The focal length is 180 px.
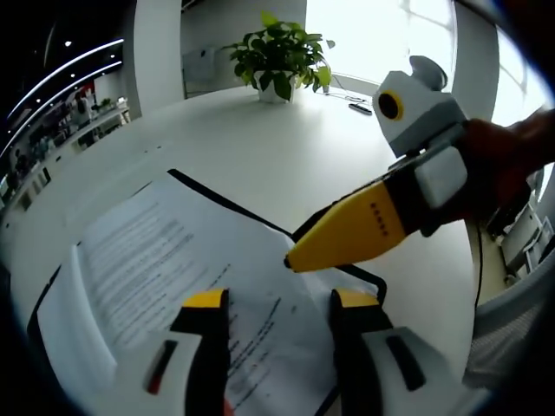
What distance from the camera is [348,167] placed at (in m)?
0.271

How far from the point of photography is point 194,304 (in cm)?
7.9

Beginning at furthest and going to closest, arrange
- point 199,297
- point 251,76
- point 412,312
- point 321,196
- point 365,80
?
1. point 365,80
2. point 251,76
3. point 321,196
4. point 412,312
5. point 199,297

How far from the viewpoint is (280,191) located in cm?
22.1

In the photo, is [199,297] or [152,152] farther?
[152,152]

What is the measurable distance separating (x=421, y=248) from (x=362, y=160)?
18.6cm

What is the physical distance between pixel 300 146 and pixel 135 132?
0.565 meters

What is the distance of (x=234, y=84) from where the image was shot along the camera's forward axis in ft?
7.436

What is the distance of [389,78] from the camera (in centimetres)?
9.9

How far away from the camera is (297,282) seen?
4.81 inches

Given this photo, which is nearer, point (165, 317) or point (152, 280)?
point (165, 317)

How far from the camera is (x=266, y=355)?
8.6cm

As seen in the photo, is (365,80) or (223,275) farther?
(365,80)

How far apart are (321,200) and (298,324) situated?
0.472ft

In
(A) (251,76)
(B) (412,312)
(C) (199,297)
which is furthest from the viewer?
(A) (251,76)

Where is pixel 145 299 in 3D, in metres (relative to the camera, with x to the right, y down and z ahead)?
(-0.108, 0.073, 0.103)

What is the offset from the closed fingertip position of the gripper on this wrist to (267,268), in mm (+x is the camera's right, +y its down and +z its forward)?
(-13, -13, 17)

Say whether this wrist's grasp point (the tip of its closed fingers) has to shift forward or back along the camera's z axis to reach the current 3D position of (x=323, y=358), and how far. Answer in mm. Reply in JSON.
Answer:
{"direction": "back", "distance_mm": 33}

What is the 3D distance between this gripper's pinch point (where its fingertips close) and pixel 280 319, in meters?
0.019

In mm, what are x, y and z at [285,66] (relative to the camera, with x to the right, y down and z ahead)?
(18, -452, 457)

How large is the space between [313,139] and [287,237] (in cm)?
25.1

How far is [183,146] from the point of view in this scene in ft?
1.044

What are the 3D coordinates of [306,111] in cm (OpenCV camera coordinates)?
(8.4, -30.5, 51.9)

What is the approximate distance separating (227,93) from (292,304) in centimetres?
104.2

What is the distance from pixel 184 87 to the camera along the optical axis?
8.077 ft

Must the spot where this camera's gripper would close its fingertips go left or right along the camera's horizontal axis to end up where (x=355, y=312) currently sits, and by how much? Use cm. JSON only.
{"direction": "right", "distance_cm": 3.5}

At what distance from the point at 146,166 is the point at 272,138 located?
24.8cm
